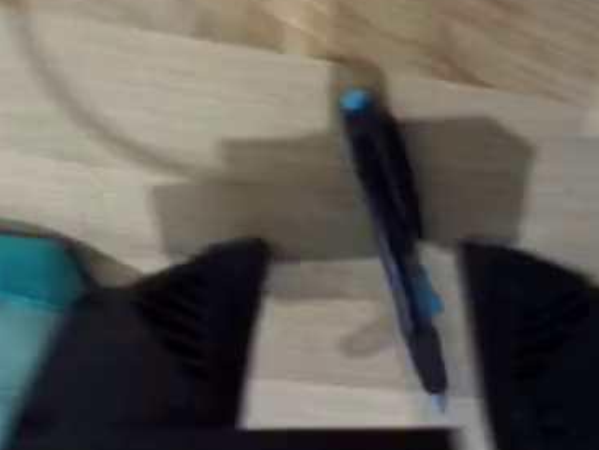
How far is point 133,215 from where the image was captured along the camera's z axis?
0.663 ft

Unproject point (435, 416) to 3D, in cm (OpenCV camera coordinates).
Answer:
(6.0, 8.4, 26.0)

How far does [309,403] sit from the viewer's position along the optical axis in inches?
10.11

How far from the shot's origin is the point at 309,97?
0.17 metres

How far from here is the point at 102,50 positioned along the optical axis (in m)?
0.17

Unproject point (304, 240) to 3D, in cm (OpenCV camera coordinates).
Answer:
(0.2, 0.5, 20.6)

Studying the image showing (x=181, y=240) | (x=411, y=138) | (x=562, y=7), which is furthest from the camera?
(x=181, y=240)

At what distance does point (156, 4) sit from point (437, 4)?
7.5 centimetres

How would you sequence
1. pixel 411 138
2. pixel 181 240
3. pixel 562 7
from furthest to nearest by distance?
1. pixel 181 240
2. pixel 411 138
3. pixel 562 7

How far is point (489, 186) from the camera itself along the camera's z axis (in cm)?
19.0

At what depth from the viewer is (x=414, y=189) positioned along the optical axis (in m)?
0.19

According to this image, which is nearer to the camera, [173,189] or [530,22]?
[530,22]

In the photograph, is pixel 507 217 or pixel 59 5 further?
pixel 507 217

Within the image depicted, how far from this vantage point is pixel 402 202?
7.31 inches

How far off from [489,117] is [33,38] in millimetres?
130

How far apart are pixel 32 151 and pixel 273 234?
0.253 feet

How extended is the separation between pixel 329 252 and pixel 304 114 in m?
0.05

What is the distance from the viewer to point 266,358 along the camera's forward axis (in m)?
0.24

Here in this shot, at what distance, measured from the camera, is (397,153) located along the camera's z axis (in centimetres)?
17.7

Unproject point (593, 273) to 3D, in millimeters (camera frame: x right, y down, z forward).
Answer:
(107, 18, 210)

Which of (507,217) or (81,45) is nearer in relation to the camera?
(81,45)

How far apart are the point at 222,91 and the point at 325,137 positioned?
0.03m
